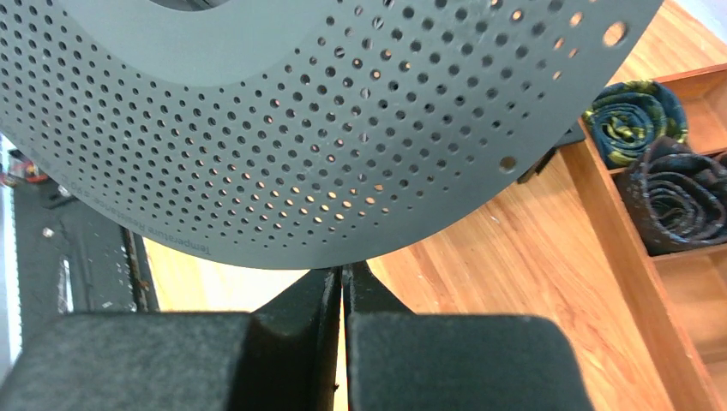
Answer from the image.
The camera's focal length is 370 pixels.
Estimate how far from the lens the surface at 396,236 is. [cm]
9.5
Estimate how far from the lens the surface at 156,78 is. [cm]
8.8
Estimate how far from the lens the surface at 395,83 is. [cm]
7.7
Estimate how far from the lens the surface at 45,128 is. [cm]
10.4
Estimate how far from the lens the surface at 79,184 is. [cm]
11.1
Estimate how far from the lens the surface at 195,296 is. [cm]
38.0
